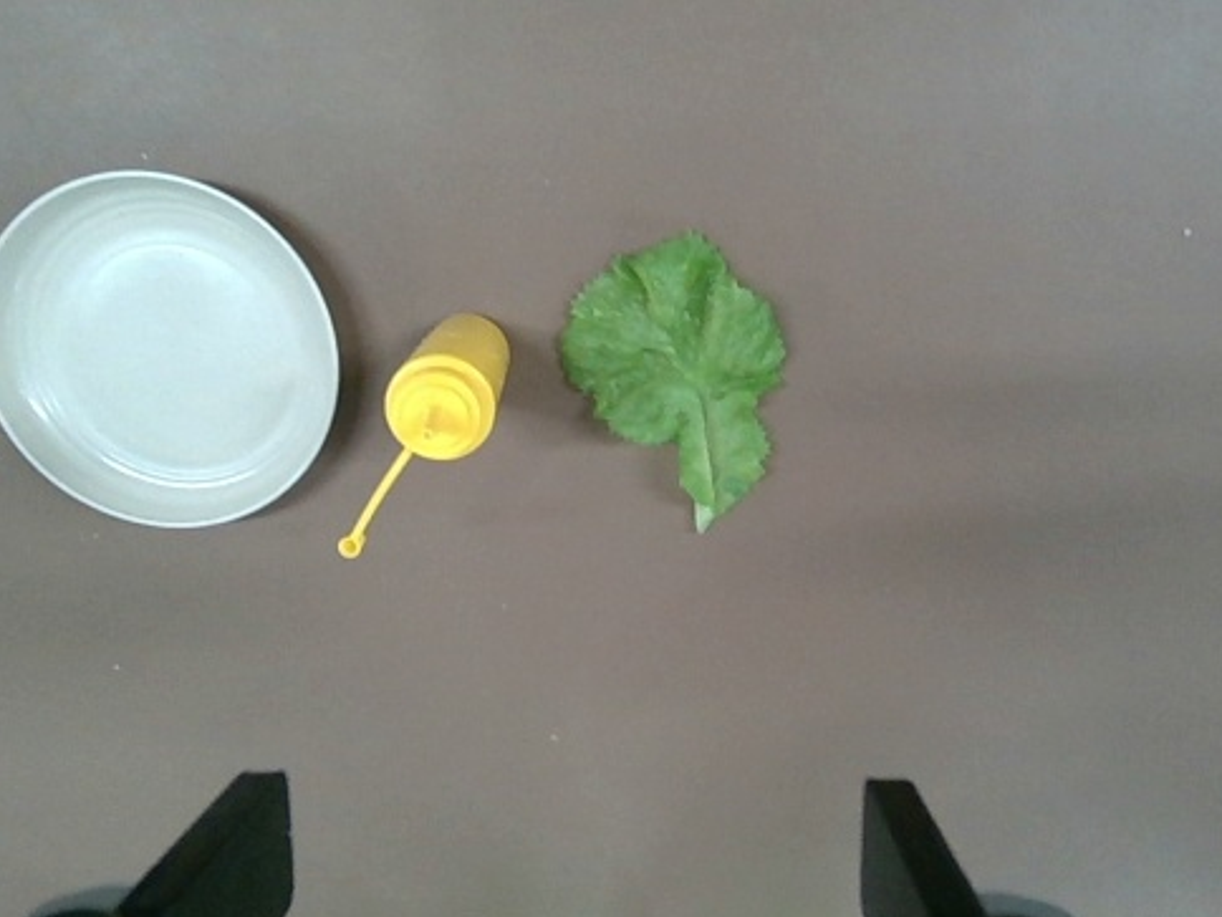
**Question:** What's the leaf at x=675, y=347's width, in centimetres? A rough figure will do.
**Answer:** 13cm or so.

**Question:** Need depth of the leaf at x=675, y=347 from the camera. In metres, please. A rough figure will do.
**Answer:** 0.53m.

